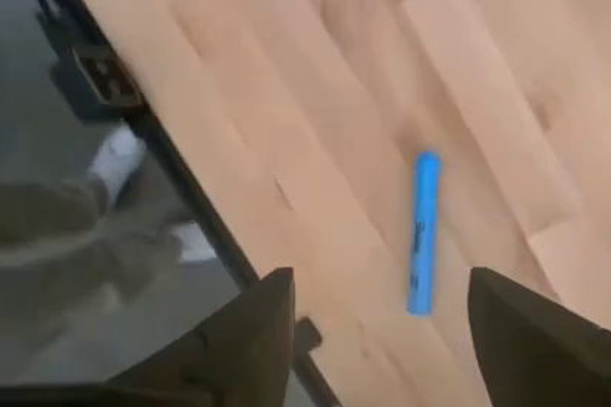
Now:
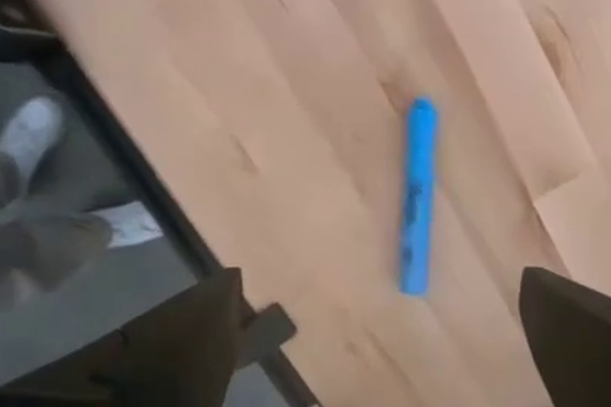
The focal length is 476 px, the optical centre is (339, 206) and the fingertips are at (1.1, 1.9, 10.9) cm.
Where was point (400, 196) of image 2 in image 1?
[410, 231]
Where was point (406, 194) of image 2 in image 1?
[414, 230]
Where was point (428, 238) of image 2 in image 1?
[432, 268]
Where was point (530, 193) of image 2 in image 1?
[525, 232]
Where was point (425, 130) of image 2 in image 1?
[430, 177]
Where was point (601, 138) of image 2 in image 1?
[589, 187]
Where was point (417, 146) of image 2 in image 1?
[423, 190]
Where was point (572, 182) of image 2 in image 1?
[563, 224]
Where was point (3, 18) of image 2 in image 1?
[107, 94]
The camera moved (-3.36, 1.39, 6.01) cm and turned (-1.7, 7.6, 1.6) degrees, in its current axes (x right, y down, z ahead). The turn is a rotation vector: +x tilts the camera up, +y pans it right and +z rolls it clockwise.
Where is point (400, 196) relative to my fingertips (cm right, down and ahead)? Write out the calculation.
Match in image 1: (410, 231)
Lens distortion: small
With the camera's turn undone = (410, 231) rotated by (1.7, -7.6, -1.6) degrees = (347, 216)
Parallax in x = 347 − 400 = -53 px
Pixels from centre = 347 − 339 = 8 px
Depth = (focal length × move right − pixels from centre × move ahead) ÷ parallax = (476 × (-3.36) − 8 × 6.01) ÷ (-53) = (-1599.36 − 48.08) ÷ (-53) = -1647.44 ÷ (-53) = 31.1 cm
Right of the camera = (x − centre x) × depth ÷ focal length = (400 − 339) × 31.1 ÷ 476 = 4.0 cm
Down from the camera = (y − centre y) × depth ÷ focal length = (196 − 206) × 31.1 ÷ 476 = -0.7 cm
From the fingertips = (right, down, depth) − fingertips = (4.0, -0.7, 31.1) − (1.1, 1.9, 10.9) = (2.9, -2.6, 20.2) cm
Between the fingers? no
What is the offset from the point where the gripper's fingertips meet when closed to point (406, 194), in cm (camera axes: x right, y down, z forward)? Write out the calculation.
Match in image 1: (414, 230)
Lens distortion: small
With the camera's turn undone = (414, 230) rotated by (1.7, -7.6, -1.6) degrees = (351, 214)
Parallax in x = 351 − 406 = -55 px
Pixels from centre = 351 − 339 = 12 px
Depth = (focal length × move right − pixels from centre × move ahead) ÷ parallax = (476 × (-3.36) − 12 × 6.01) ÷ (-55) = (-1599.36 − 72.12) ÷ (-55) = -1671.48 ÷ (-55) = 30.4 cm
Right of the camera = (x − centre x) × depth ÷ focal length = (406 − 339) × 30.4 ÷ 476 = 4.3 cm
Down from the camera = (y − centre y) × depth ÷ focal length = (194 − 206) × 30.4 ÷ 476 = -0.8 cm
From the fingertips = (right, down, depth) − fingertips = (4.3, -0.8, 30.4) − (1.1, 1.9, 10.9) = (3.2, -2.7, 19.5) cm
Between the fingers? no
